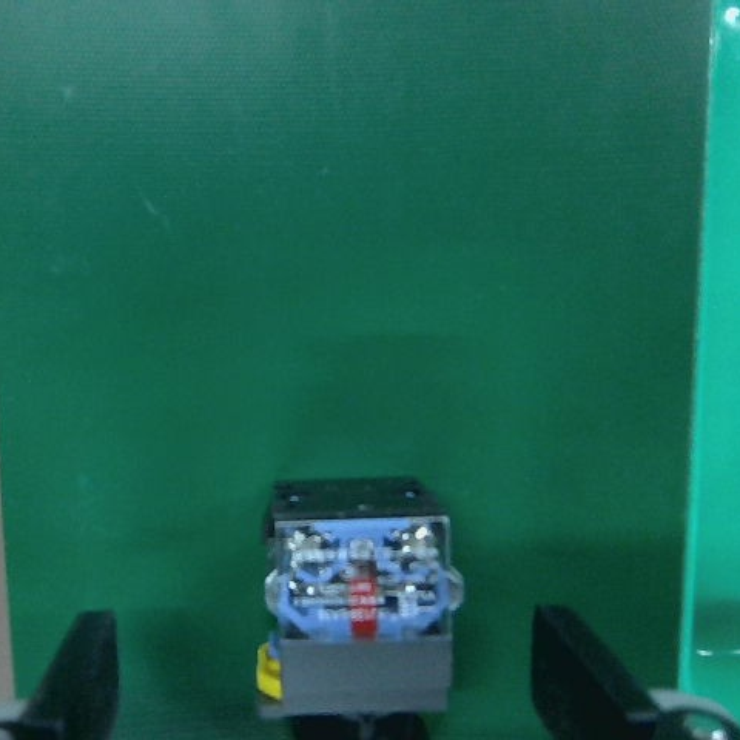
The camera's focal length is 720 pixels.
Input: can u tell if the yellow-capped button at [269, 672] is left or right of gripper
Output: left
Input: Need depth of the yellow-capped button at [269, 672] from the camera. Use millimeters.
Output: 148 millimeters
